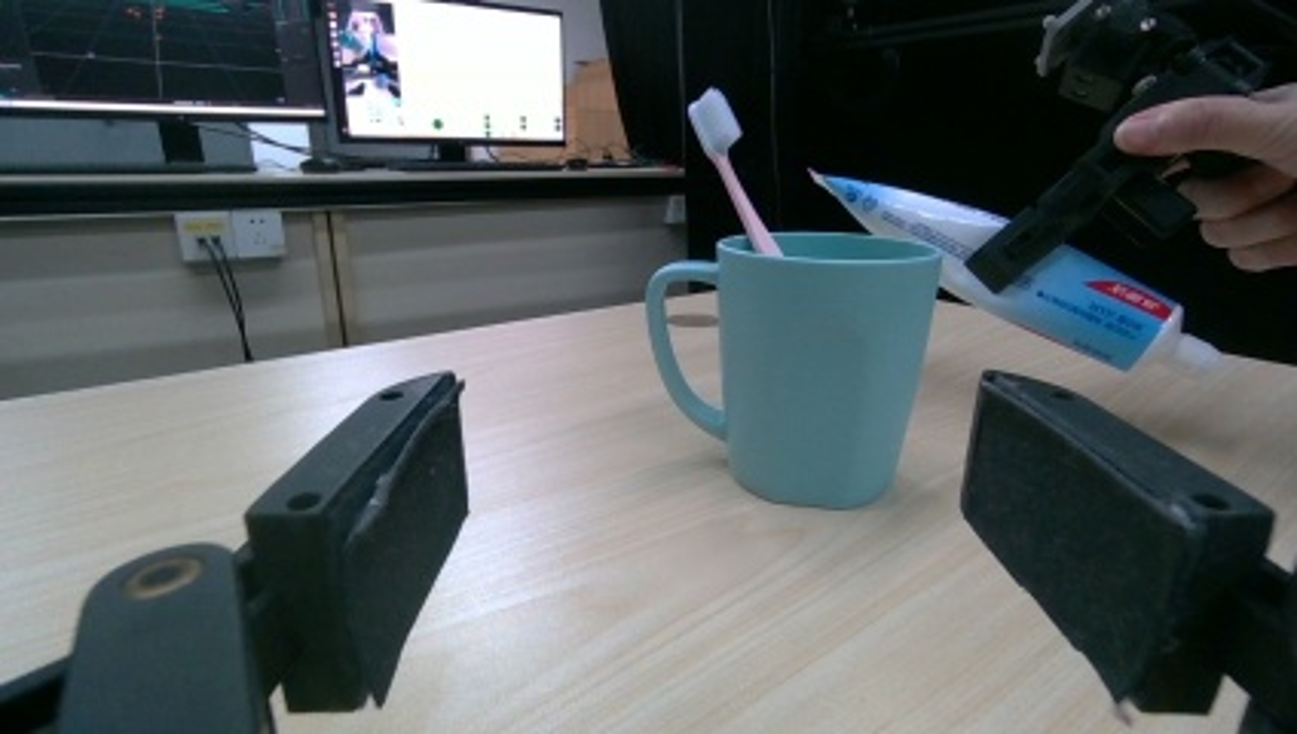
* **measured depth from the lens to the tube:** 321 millimeters.
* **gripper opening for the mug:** 106 millimeters.
